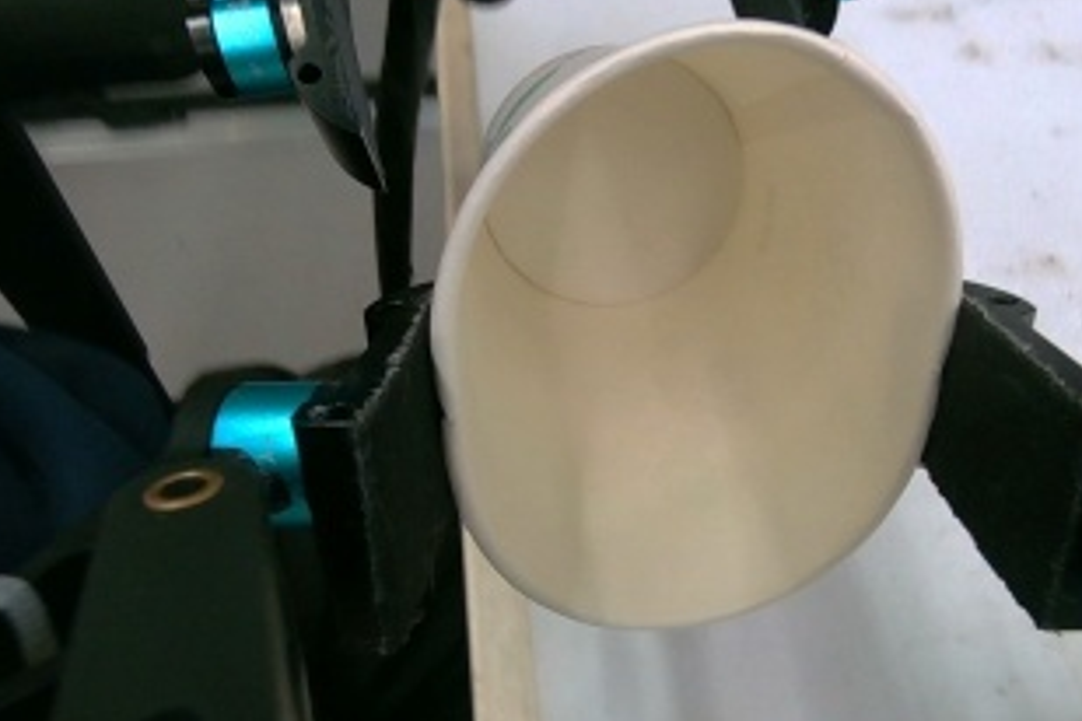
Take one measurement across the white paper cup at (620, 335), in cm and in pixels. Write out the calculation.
Physical span ≈ 6.3 cm
Opposite edges: (436, 362), (955, 288)
Apparent span = √((955 − 436)² + (362 − 288)²) = 524 px
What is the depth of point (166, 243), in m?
1.18
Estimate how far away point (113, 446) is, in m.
0.28
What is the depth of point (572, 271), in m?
0.14
